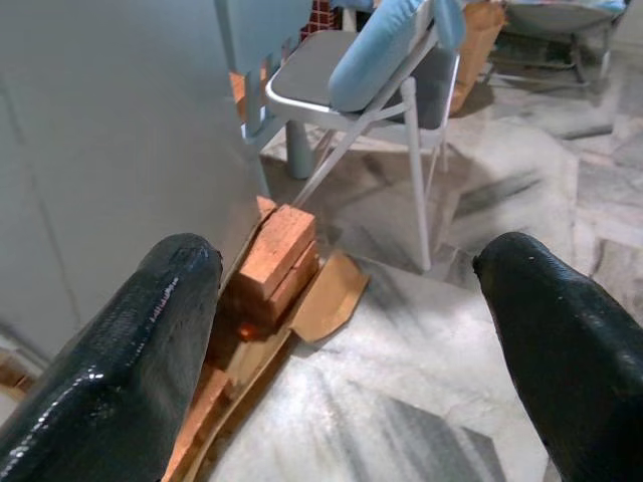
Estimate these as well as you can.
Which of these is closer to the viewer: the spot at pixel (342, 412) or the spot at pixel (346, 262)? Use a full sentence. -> Of the spot at pixel (342, 412) and the spot at pixel (346, 262), the shallower in depth is the spot at pixel (342, 412).
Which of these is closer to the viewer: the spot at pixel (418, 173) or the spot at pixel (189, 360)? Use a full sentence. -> Of the spot at pixel (418, 173) and the spot at pixel (189, 360), the shallower in depth is the spot at pixel (189, 360).
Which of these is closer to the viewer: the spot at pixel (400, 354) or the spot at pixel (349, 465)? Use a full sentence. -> Of the spot at pixel (400, 354) and the spot at pixel (349, 465), the shallower in depth is the spot at pixel (349, 465).
